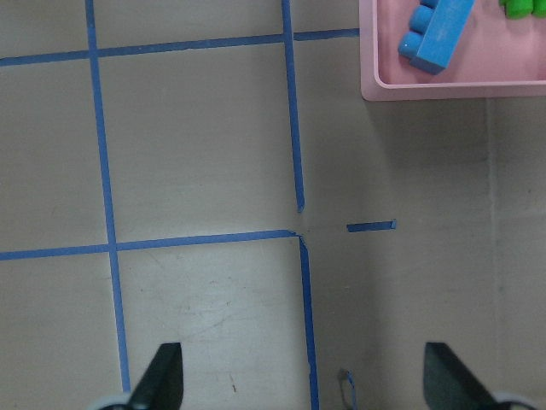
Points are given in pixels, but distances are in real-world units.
### How far do you reckon pixel x=333, y=117 is from pixel x=462, y=191?
19 centimetres

### Can you tell how far pixel x=482, y=236 is from the camera?
50 centimetres

### camera to pixel x=333, y=117 distance pls
49 centimetres

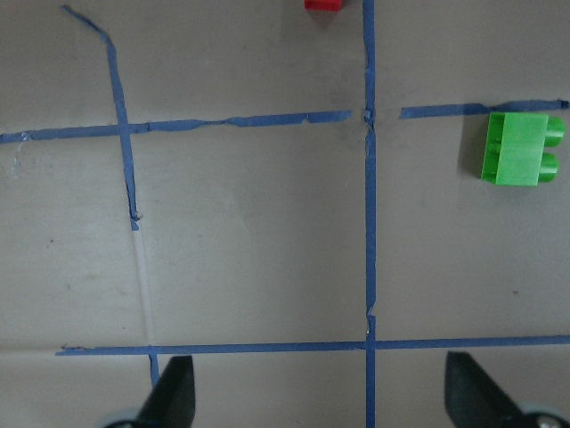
### How far do you reckon pixel x=290, y=298 is from pixel x=65, y=39?
33 centimetres

### Can you tell how far pixel x=386, y=266 is from the camera?
42 centimetres

### camera to pixel x=383, y=375 distance pls
45 centimetres

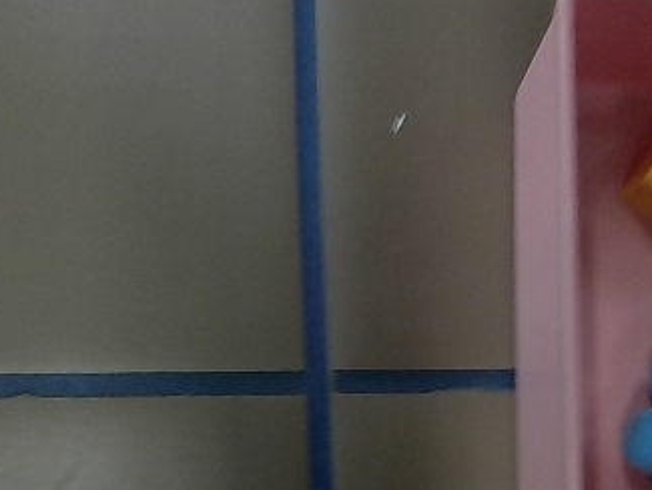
### How far do you reckon pixel x=570, y=456 is from pixel x=309, y=147?
19 centimetres

### Can you tell how far pixel x=129, y=398 is from the camera?
41 centimetres

### camera to pixel x=570, y=456 distance pls
30 centimetres

